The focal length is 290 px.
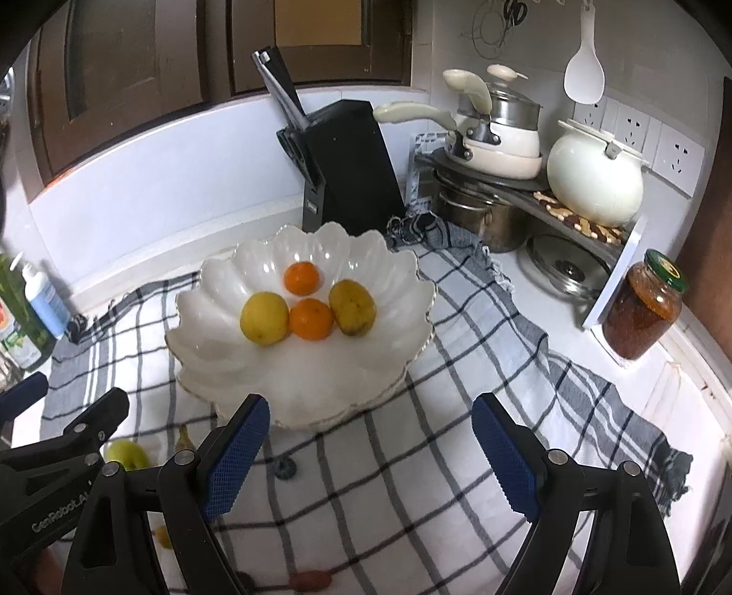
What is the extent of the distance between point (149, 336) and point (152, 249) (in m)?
0.174

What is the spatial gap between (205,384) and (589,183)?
0.500m

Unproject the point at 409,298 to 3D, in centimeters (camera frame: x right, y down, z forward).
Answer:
(4.8, 0.1, 32.1)

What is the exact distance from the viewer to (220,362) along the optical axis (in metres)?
0.283

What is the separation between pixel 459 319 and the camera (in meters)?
0.353

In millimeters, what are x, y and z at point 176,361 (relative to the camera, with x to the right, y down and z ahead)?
(-238, 76, 305)

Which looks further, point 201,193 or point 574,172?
point 201,193

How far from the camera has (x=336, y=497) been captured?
20.3cm

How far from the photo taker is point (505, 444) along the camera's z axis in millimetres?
75

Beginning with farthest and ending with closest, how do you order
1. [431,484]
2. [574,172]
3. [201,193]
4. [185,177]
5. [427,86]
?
[427,86] → [201,193] → [185,177] → [574,172] → [431,484]

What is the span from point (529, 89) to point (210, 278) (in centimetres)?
59.3

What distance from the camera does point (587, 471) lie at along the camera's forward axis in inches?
2.19

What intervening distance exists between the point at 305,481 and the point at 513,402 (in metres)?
0.221

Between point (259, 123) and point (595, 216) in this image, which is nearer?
point (595, 216)

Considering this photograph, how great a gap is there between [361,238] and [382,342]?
144 mm

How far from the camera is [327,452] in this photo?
23.5 cm

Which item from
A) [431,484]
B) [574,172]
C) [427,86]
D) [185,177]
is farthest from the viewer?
[427,86]

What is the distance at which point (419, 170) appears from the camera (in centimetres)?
50.2

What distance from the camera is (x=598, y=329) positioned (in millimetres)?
337

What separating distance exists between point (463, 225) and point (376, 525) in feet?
1.412

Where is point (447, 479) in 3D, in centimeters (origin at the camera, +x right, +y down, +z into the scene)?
(7.1, 15.8, 21.3)

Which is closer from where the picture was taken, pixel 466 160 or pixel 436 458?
pixel 436 458

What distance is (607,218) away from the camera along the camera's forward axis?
0.292 meters
